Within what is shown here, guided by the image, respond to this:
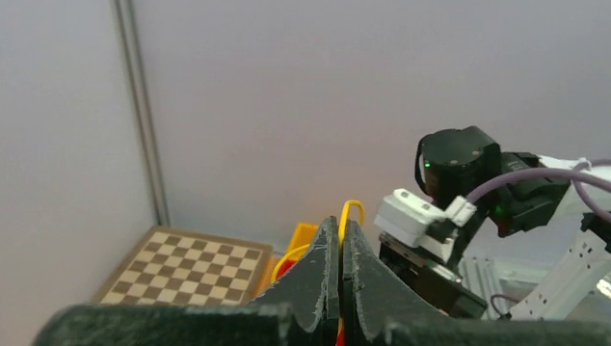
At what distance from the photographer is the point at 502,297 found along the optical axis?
34.16 inches

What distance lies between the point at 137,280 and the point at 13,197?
0.31 meters

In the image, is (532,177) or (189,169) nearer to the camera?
(532,177)

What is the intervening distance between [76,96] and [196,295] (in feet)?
1.36

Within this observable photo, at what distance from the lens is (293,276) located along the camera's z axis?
0.09m

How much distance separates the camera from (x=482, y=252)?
38.12 inches

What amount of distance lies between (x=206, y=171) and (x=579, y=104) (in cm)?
78.6

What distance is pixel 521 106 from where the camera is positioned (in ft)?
2.50

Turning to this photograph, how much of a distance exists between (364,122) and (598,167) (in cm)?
45.0

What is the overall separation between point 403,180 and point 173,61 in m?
0.53

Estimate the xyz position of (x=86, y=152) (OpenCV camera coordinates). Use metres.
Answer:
(-0.381, -0.035, 0.765)

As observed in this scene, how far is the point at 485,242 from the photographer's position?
3.119 feet

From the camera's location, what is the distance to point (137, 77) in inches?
33.79

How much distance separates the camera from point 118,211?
888 mm

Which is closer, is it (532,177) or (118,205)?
(532,177)

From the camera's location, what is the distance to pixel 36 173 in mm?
661

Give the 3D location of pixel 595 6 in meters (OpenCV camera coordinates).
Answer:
(0.486, -0.281, 0.654)

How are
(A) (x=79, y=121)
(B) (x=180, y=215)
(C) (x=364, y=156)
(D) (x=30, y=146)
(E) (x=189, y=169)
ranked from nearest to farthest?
(D) (x=30, y=146)
(A) (x=79, y=121)
(C) (x=364, y=156)
(E) (x=189, y=169)
(B) (x=180, y=215)

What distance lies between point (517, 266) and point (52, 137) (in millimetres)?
982

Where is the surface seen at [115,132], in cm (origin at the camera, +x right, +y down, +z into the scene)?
(-36.5, -7.8, 84.1)

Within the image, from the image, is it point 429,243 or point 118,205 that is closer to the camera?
point 429,243

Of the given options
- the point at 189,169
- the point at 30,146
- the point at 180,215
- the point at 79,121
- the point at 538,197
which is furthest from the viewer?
the point at 180,215

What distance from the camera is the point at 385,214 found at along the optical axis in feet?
1.06
